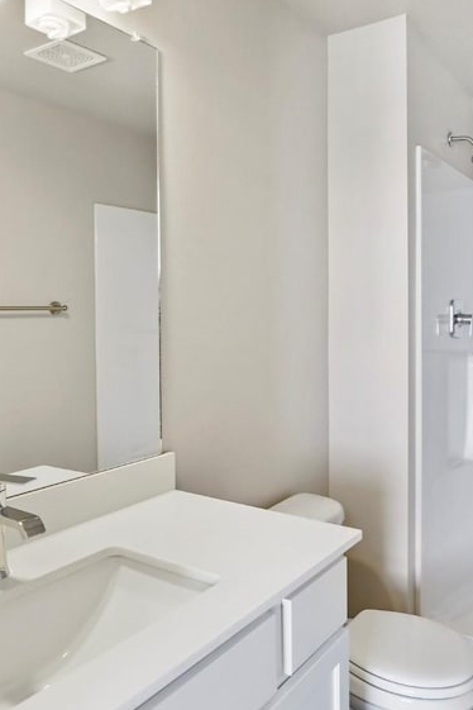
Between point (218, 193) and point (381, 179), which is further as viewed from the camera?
point (381, 179)

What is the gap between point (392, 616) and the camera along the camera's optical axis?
5.96ft

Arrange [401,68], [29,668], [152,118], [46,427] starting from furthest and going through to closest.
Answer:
1. [401,68]
2. [152,118]
3. [46,427]
4. [29,668]

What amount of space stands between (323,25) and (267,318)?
1.12 meters

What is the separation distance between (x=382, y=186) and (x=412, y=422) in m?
0.86

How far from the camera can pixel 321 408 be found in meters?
2.37

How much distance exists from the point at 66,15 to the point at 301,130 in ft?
3.38

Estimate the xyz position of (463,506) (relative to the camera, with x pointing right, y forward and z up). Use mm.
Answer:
(974, 2612, -652)

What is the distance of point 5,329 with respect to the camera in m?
1.28

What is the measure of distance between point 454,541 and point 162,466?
59.3 inches

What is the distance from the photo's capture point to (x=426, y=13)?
86.8 inches

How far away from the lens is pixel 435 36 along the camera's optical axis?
238 cm

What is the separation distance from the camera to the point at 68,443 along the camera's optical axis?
141cm

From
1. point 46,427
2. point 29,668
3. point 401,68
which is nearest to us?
point 29,668

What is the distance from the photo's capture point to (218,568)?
44.5 inches

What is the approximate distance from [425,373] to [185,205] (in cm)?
112

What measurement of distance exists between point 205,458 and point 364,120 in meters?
1.37

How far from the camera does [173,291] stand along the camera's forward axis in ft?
5.57

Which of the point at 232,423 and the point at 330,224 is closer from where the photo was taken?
the point at 232,423

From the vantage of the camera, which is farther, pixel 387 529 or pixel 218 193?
pixel 387 529

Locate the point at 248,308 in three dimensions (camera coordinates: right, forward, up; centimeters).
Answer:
(4, 197, 14)

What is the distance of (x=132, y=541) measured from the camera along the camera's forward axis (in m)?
1.29

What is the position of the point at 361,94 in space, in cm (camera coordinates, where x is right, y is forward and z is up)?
(46, 231, 95)
